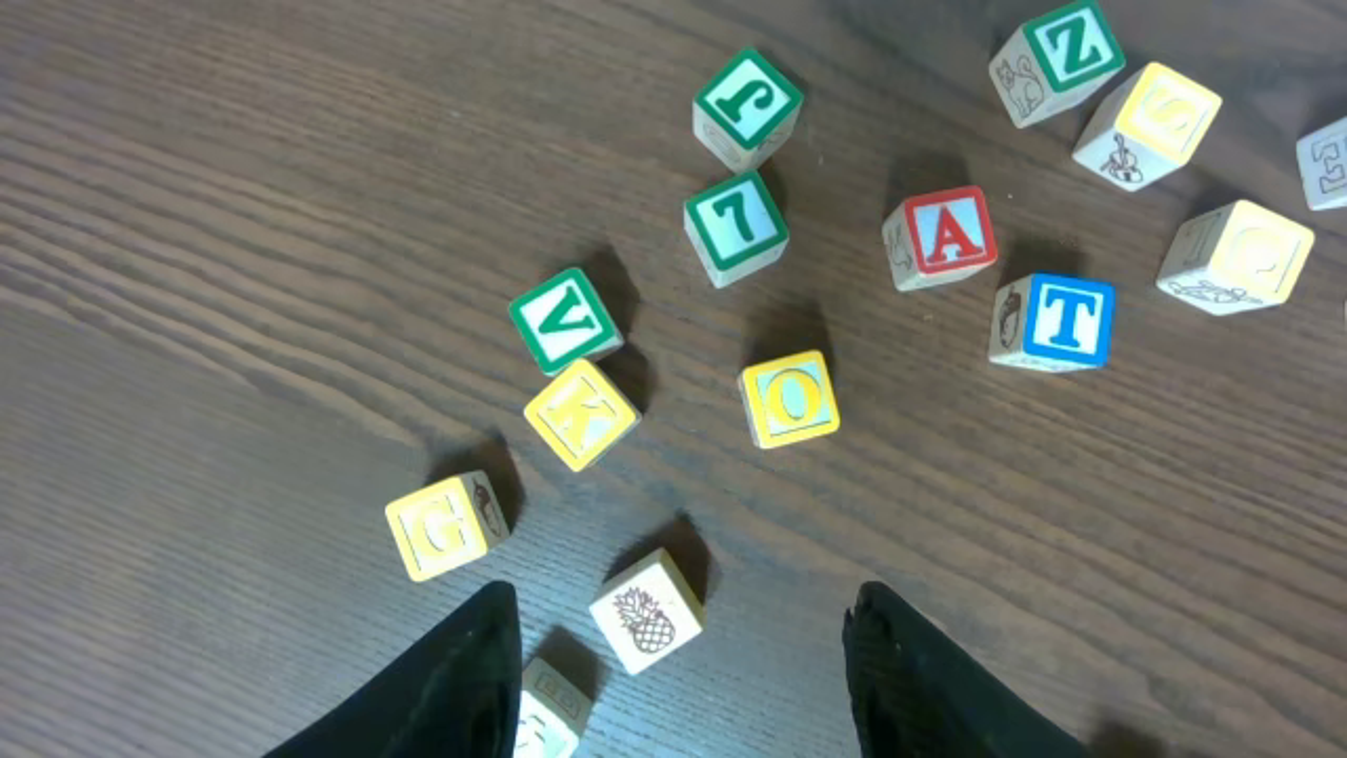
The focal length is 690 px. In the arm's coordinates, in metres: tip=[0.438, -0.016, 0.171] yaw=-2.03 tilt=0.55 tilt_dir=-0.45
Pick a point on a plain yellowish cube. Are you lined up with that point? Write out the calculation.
Plain yellowish cube: pixel (447, 523)
Spot straight below the gripper: (676, 505)
Gap right in the picture ≈ -0.082 m
Gap up in the picture ≈ -0.005 m
Picture right, in the arm's axes = (cos(yaw), sin(yaw)) = (cos(-2.03), sin(-2.03)) = (-0.443, -0.896)
Picture up, in the arm's axes = (-sin(yaw), cos(yaw)) = (0.896, -0.443)
Move = gap right × picture right + gap up × picture up = -0.082 × (-0.443, -0.896) + (-0.005) × (0.896, -0.443) = (0.032, 0.076) m
Goal = tip + move = (0.438, -0.016) + (0.032, 0.076) = (0.470, 0.060) m
Length of the move = √(0.032² + 0.076²) = 0.082 m
Lined up (within 0.02 m)? 0.082 ≥ 0.02, so no
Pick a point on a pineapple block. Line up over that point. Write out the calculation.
Pineapple block: pixel (647, 611)
Spot straight below the gripper: (676, 505)
Gap right in the picture ≈ -0.010 m
Gap up in the picture ≈ -0.034 m
Picture right, in the arm's axes = (cos(yaw), sin(yaw)) = (cos(-2.03), sin(-2.03)) = (-0.443, -0.896)
Picture up, in the arm's axes = (-sin(yaw), cos(yaw)) = (0.896, -0.443)
Move = gap right × picture right + gap up × picture up = -0.010 × (-0.443, -0.896) + (-0.034) × (0.896, -0.443) = (-0.026, 0.024) m
Goal = tip + move = (0.438, -0.016) + (-0.026, 0.024) = (0.412, 0.008) m
Length of the move = √((-0.026)² + 0.024²) = 0.035 m
Lined up before the move (within 0.02 m)? 0.035 ≥ 0.02, so no
